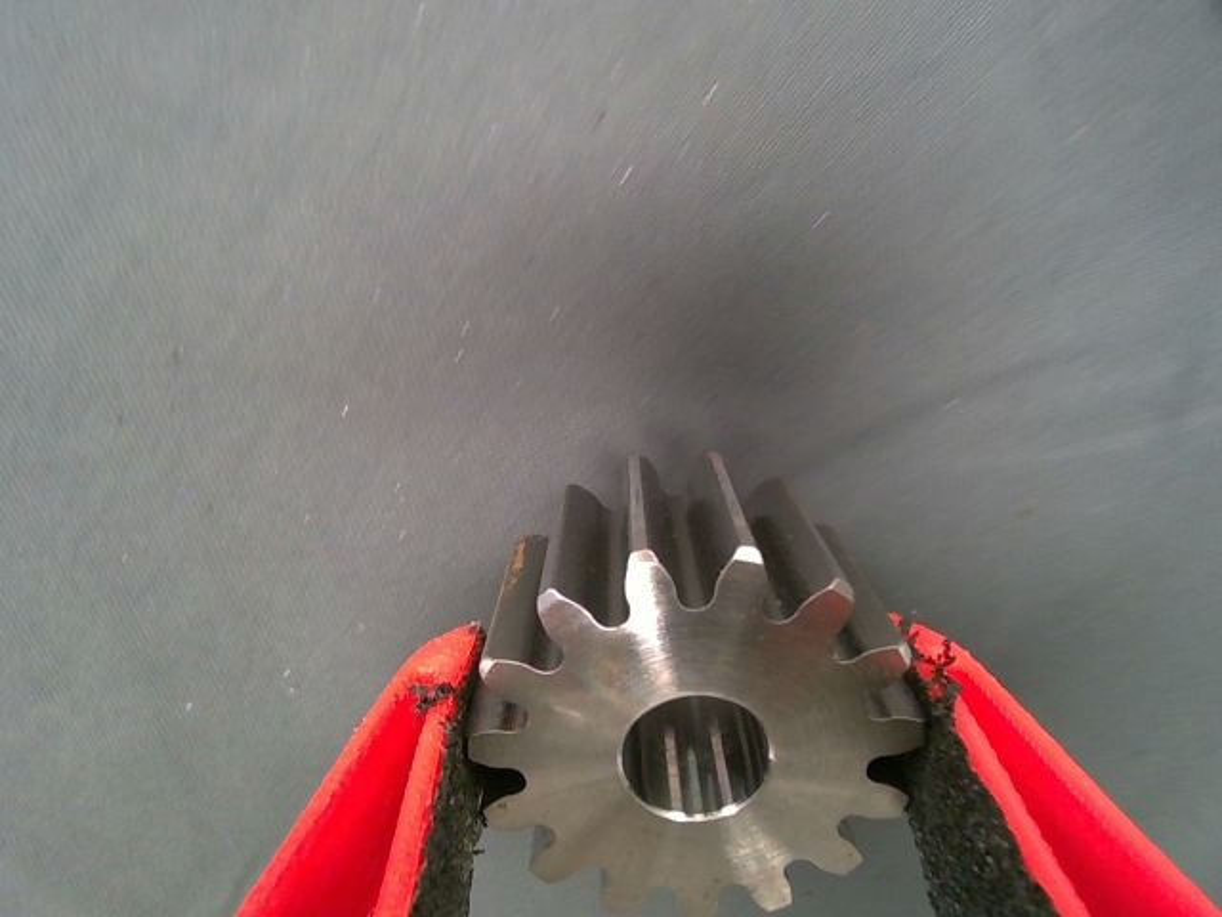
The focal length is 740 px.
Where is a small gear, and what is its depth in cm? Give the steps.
Position in the image: (625, 629)
Endpoints: (489, 638), (912, 747)
Span in the image = √((912 − 489)² + (747 − 638)²) = 437 px
True span ≈ 4.6 cm
Depth = focal length × true span / span in the image = 740 × 4.6 / 437 = 7.8 cm
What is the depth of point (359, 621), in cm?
14.4
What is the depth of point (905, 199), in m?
0.114
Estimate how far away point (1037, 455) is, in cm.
13.0
